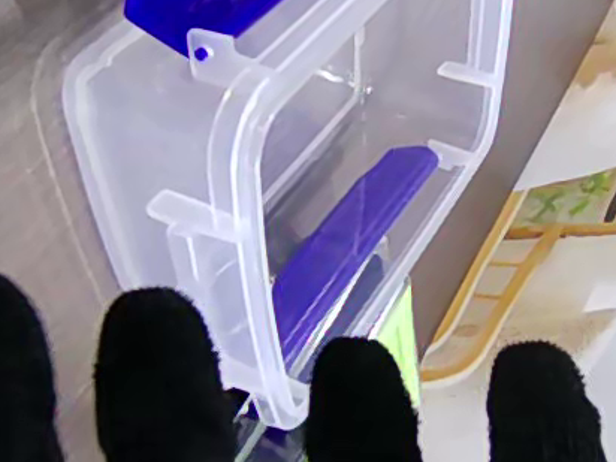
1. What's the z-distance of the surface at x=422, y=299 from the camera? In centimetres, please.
~63.7 centimetres
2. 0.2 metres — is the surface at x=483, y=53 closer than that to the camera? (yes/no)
No
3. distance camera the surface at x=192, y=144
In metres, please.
~0.219 metres
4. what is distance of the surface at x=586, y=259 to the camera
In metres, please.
~0.706 metres
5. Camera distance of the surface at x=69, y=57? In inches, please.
~9.5 inches
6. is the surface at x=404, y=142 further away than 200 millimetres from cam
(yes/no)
Yes
